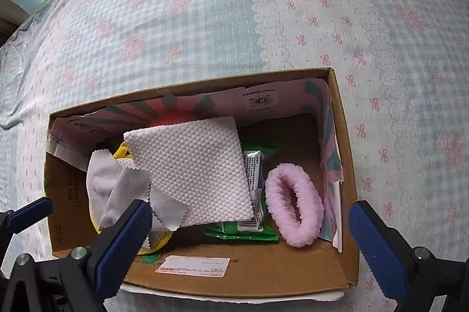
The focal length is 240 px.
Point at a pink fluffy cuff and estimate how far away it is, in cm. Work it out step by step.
Position in the image: (286, 178)
Opposite edges: (271, 215), (317, 193)
Size in the image = √((317 − 271)² + (215 − 193)²) = 51 px
True size ≈ 4.6 cm
Distance = focal length × true size ÷ size in the image = 240 × 4.6 ÷ 51 = 21.6 cm
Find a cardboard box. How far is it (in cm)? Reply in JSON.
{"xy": [265, 270], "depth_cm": 17.3}
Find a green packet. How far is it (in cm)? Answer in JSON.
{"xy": [257, 153], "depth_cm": 22.0}
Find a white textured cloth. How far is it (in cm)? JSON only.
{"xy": [193, 162], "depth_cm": 20.3}
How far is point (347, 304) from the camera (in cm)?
20.4
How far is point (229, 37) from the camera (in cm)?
29.7
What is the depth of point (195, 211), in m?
0.21
